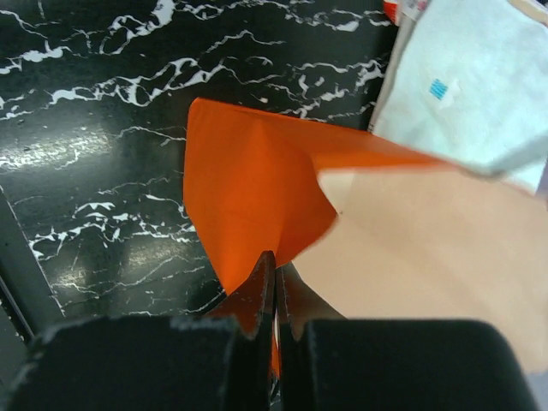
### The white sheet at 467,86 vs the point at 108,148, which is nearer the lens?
the point at 108,148

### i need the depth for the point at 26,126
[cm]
28.8 centimeters

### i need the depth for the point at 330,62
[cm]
36.7 centimeters

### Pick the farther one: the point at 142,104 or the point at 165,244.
the point at 165,244

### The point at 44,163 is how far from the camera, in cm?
30.4 centimeters

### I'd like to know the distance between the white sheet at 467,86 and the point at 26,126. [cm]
46.5 centimeters

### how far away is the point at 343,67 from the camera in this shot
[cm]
37.5 centimeters

